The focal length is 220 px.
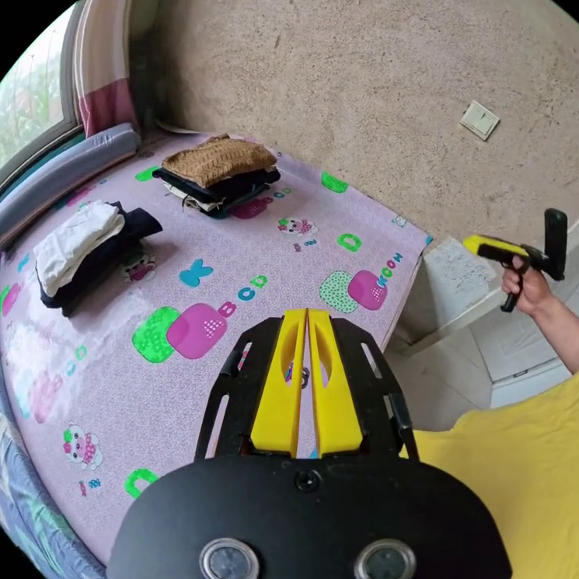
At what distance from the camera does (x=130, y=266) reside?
0.588m

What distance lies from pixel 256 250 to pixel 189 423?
522 mm

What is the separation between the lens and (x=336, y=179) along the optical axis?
0.892 m

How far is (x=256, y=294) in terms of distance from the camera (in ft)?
1.998

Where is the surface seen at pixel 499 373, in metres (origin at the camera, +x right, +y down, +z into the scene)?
(1.839, 0.696, 1.256)

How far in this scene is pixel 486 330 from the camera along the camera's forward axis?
1317mm

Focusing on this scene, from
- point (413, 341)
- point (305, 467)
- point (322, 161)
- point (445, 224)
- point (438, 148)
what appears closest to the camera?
point (305, 467)

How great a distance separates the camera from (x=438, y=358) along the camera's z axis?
1.380 m

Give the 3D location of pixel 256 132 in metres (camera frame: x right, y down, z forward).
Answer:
(-0.182, -0.769, 0.932)

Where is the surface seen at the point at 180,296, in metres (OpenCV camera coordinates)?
(-0.298, 0.013, 0.566)

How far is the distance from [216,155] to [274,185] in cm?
32.8

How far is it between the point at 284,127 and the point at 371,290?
806mm

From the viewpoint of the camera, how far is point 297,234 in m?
0.783

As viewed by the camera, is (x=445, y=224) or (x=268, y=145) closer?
(x=445, y=224)

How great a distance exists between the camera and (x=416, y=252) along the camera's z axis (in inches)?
33.84

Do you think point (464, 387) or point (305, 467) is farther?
point (464, 387)

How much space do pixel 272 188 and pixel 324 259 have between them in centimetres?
43.9

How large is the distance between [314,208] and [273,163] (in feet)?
0.814

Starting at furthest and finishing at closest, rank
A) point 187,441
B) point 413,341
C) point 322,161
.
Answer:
1. point 413,341
2. point 322,161
3. point 187,441

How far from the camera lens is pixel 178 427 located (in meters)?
0.380

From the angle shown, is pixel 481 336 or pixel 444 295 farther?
pixel 481 336

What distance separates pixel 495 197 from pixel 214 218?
3.283ft

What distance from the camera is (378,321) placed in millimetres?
628
